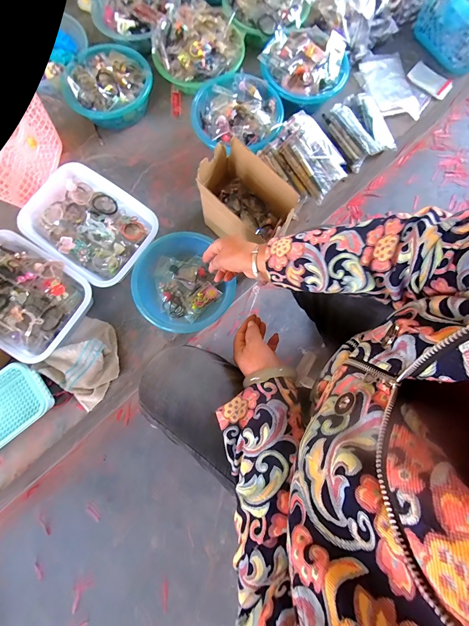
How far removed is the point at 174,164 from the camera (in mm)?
738

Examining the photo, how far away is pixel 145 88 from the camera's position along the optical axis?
0.728 meters

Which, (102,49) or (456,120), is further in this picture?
(456,120)

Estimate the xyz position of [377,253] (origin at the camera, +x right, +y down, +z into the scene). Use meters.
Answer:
(0.174, -0.072, 0.336)

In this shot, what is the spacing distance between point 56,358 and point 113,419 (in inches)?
10.52

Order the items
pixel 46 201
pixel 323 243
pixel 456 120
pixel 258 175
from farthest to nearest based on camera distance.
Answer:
pixel 456 120 → pixel 46 201 → pixel 258 175 → pixel 323 243

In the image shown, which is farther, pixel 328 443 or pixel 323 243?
pixel 323 243

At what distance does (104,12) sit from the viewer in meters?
0.765

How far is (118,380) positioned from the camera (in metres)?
0.638

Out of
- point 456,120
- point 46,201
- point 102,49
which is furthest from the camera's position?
point 456,120

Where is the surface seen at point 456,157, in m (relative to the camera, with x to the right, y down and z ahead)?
(0.792, -0.554, 0.983)

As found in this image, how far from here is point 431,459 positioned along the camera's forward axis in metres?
0.145

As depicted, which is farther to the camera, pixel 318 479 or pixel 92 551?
pixel 92 551

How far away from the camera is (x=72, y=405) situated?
620 millimetres

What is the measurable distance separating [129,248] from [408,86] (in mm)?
938

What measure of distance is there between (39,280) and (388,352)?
0.669 metres

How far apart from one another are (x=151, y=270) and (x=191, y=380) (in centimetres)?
36.4

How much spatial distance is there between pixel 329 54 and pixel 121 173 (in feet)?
2.064

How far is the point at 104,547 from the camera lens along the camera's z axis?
73.7 cm

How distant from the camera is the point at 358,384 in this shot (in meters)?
0.252

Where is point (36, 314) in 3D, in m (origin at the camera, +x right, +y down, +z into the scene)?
(-0.418, 0.003, 0.581)

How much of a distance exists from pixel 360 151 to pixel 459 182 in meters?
0.537

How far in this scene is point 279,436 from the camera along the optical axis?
1.038 ft
